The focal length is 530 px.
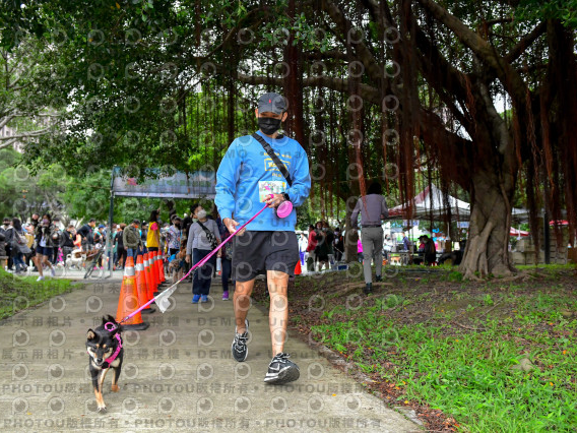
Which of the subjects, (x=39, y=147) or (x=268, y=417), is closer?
(x=268, y=417)

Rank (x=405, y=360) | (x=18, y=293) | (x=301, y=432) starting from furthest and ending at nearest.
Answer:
(x=18, y=293) > (x=405, y=360) > (x=301, y=432)

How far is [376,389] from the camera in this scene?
353 cm

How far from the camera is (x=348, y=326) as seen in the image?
5547 mm

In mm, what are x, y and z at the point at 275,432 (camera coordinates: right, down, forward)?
(-65, 1105, 2691)

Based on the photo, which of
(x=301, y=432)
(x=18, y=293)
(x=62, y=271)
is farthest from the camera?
(x=62, y=271)

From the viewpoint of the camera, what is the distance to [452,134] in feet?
27.9

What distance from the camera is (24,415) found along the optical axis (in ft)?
9.48

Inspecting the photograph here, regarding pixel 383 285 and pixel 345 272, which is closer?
pixel 383 285

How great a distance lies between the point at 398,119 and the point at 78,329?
465cm

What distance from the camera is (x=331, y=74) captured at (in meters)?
9.86

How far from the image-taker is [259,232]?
3797 millimetres

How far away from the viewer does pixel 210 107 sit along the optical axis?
10.6 m

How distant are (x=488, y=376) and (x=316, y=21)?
491cm

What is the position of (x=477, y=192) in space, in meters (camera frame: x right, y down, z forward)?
(3.15, -0.40, 8.73)

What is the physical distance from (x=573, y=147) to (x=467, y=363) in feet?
15.2

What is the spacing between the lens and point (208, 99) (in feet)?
35.4

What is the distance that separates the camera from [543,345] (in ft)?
13.8

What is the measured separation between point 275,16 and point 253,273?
4.08 m

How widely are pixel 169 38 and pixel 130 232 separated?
4429mm

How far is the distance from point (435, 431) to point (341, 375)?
3.80ft

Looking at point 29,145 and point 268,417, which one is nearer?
point 268,417

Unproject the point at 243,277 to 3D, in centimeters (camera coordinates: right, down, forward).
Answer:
(-33, 45, 387)
